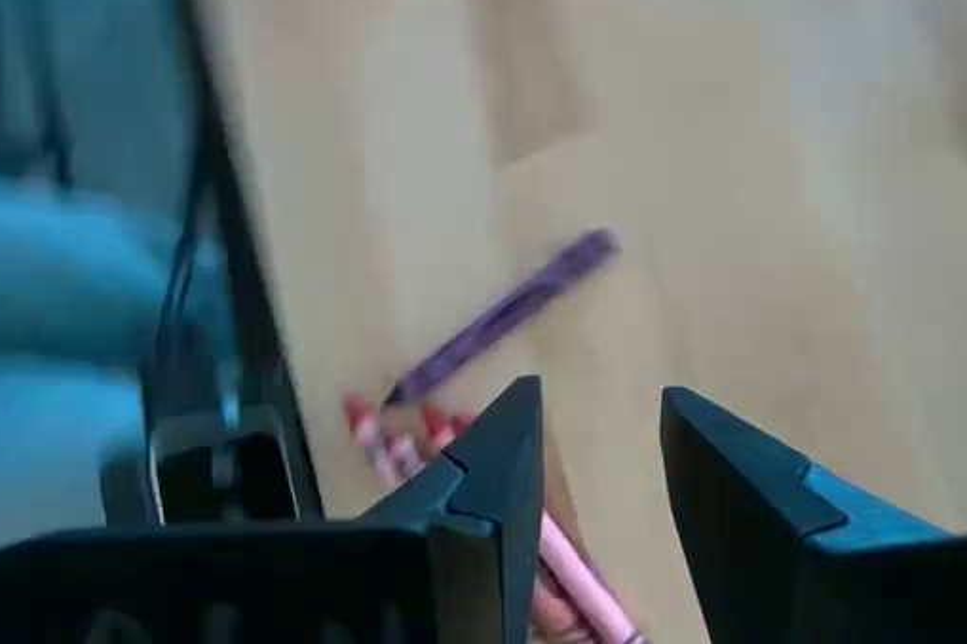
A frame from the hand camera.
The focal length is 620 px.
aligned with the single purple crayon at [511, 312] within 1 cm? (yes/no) no
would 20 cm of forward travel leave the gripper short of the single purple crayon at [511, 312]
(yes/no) no
